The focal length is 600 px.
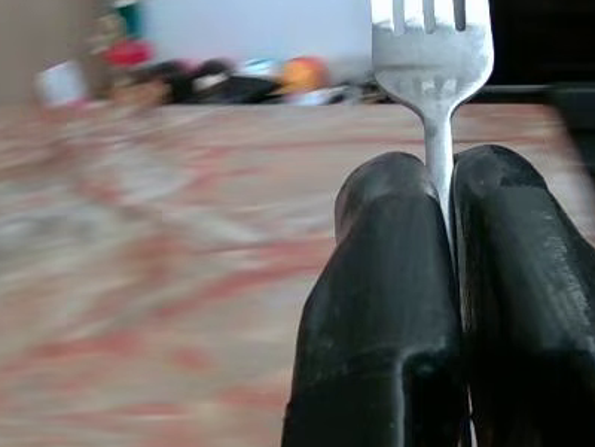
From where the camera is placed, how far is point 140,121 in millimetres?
876

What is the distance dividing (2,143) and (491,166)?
0.878m

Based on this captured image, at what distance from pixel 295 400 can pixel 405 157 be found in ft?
0.139

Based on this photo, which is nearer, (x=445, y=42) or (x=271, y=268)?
(x=445, y=42)

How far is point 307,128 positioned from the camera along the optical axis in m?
0.788

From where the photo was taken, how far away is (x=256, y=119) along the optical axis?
839 millimetres

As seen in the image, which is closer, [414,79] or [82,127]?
[414,79]

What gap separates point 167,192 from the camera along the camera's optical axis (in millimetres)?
590

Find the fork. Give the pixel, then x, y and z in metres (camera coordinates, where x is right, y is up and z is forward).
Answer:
(433, 61), at (0.026, 0.031, 0.111)

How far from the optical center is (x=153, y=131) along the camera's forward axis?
2.718 feet

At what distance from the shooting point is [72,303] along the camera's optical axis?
431mm

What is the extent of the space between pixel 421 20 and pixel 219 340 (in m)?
0.290

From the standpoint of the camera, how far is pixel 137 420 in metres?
0.321

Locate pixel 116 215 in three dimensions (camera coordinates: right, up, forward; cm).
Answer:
(-15.9, 0.8, 55.3)

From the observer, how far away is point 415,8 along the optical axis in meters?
0.114

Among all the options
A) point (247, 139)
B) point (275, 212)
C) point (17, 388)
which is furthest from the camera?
point (247, 139)

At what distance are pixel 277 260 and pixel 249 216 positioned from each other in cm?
8.4

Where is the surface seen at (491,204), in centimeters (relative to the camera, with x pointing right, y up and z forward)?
(2.5, 0.2, 7.5)
